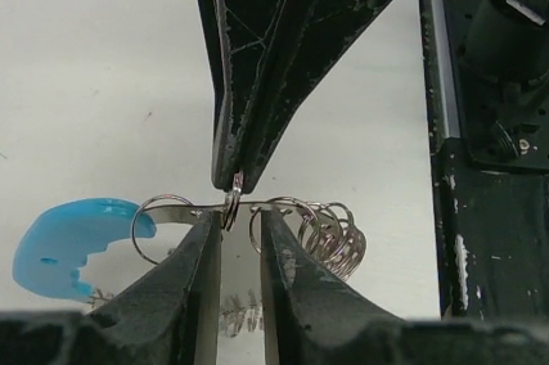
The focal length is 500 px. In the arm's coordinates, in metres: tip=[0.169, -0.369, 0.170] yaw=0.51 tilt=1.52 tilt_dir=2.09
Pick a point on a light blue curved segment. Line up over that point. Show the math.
Light blue curved segment: pixel (75, 230)
Spot straight below the gripper: (261, 361)
Gap right in the image: about -0.057 m
Gap up in the image: about 0.007 m
Image right, in the arm's axes = (cos(yaw), sin(yaw)) = (cos(0.51), sin(0.51)) = (0.873, 0.488)
Image up, in the arm's axes = (-sin(yaw), cos(yaw)) = (-0.488, 0.873)
Move = gap right * image right + gap up * image up = -0.057 * (0.873, 0.488) + 0.007 * (-0.488, 0.873) = (-0.053, -0.022) m
New position = tip + move = (0.169, -0.369) + (-0.053, -0.022) = (0.116, -0.391) m
Length of the move = sqrt((-0.053)^2 + (-0.022)^2) = 0.057 m
Lined up before the move (within 0.02 m)? 0.057 >= 0.02, so no
